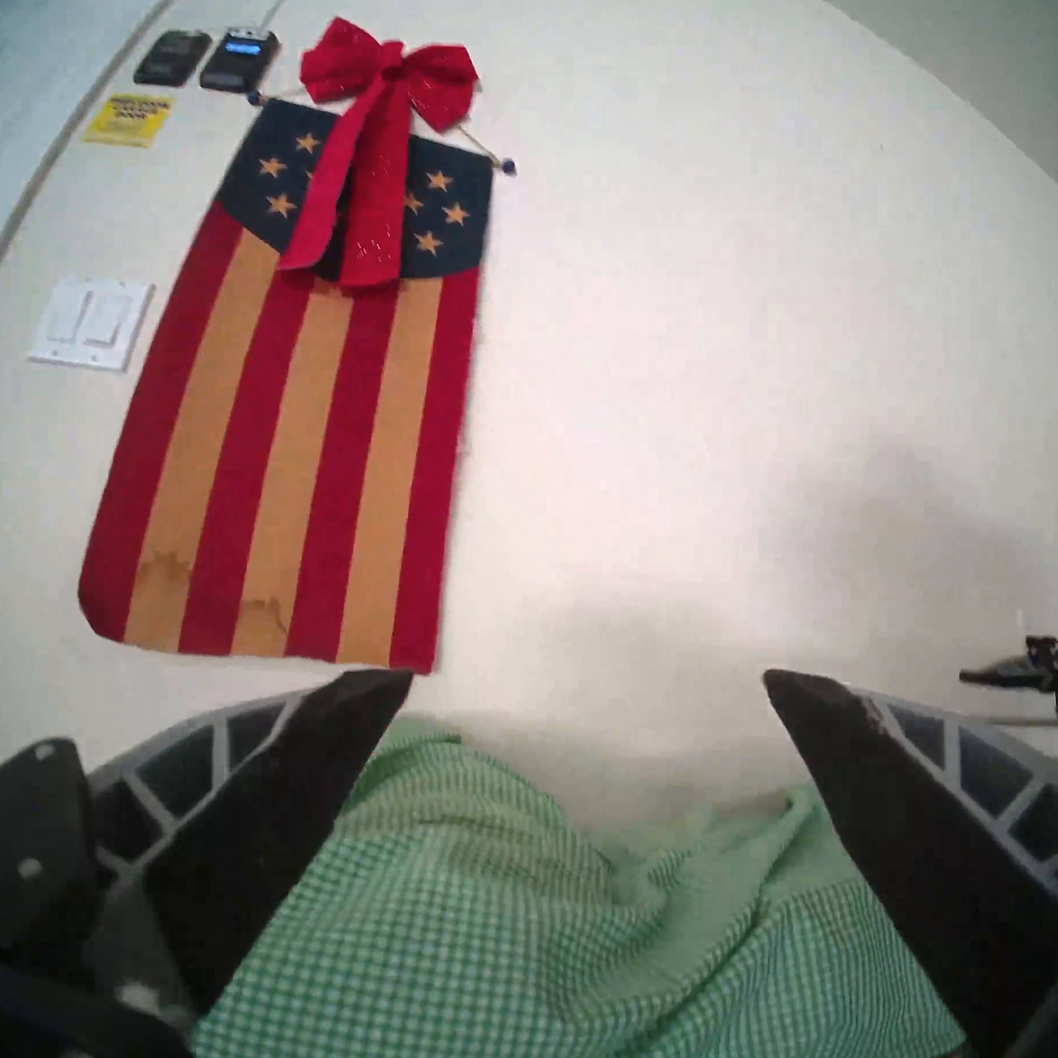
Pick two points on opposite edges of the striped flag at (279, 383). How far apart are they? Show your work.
Actual size ≈ 33.9 cm
Opposite edges: (144, 367), (463, 405)
Size in the image = √((463 - 144)² + (405 - 367)²) = 321 px
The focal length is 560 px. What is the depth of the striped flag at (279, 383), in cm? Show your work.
Depth = focal length · actual size / size in the image = 560 · 33.9 / 321 = 59.1 cm
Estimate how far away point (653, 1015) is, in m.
0.24
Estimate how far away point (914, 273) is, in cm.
114.4
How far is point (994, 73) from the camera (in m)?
1.51
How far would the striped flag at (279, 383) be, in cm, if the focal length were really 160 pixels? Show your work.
Depth = focal length · actual size / size in the image = 160 · 33.9 / 321 = 16.9 cm
